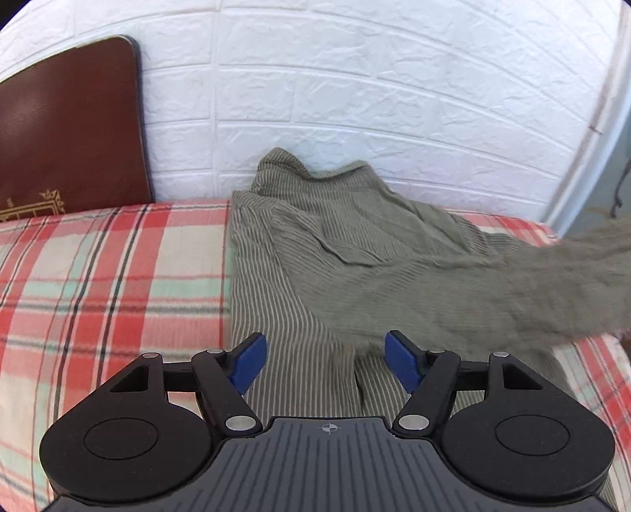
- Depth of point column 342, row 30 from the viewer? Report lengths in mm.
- 261 mm
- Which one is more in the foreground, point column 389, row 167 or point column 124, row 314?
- point column 124, row 314
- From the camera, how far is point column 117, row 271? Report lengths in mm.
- 277 mm
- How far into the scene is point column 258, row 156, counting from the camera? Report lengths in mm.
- 375 mm
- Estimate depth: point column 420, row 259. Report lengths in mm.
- 336 mm
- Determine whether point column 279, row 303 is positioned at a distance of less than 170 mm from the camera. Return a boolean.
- false
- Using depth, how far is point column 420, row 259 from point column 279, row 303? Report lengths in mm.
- 174 mm
